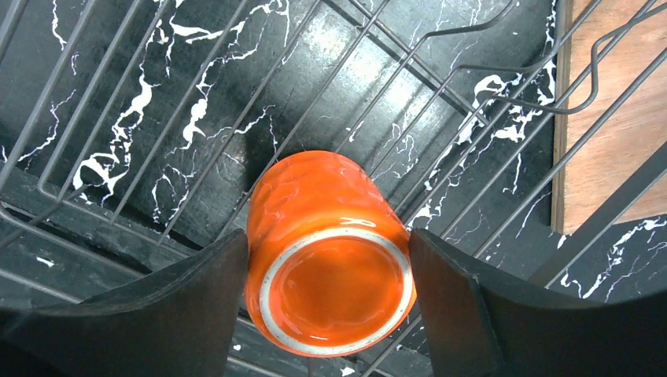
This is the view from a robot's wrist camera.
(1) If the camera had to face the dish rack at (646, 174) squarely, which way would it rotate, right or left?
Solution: Right.
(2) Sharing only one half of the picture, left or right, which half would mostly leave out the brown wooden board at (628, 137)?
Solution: Left.
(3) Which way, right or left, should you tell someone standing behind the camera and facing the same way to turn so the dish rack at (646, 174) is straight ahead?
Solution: Right.
